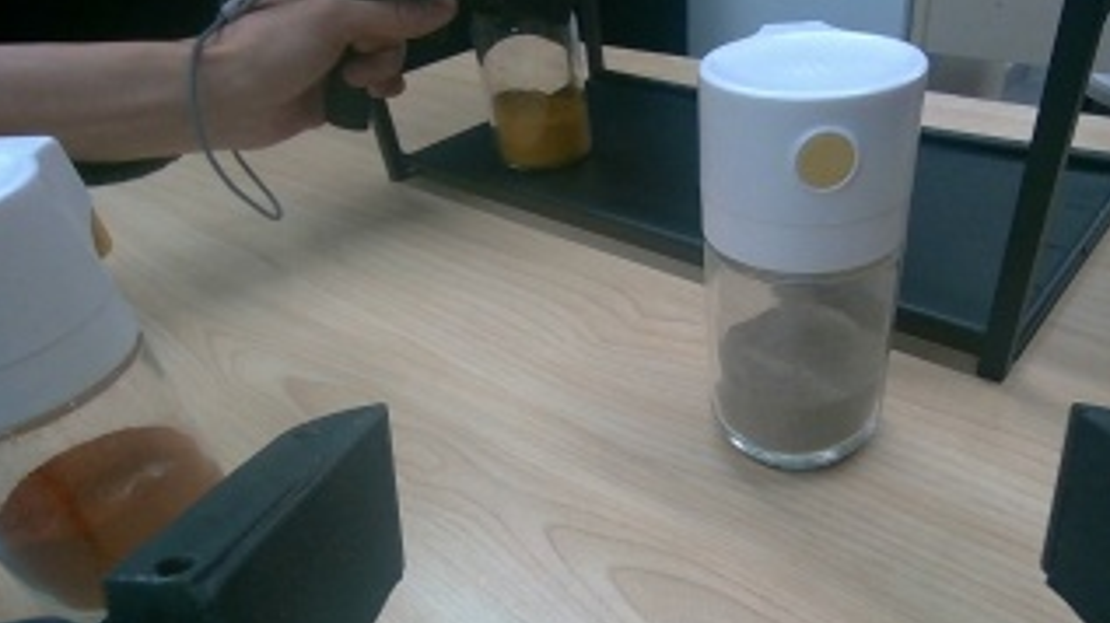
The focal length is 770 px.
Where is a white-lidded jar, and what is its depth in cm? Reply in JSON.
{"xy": [810, 85], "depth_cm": 19.1}
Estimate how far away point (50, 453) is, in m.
0.185
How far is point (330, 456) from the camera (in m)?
0.082
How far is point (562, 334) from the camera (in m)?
0.351
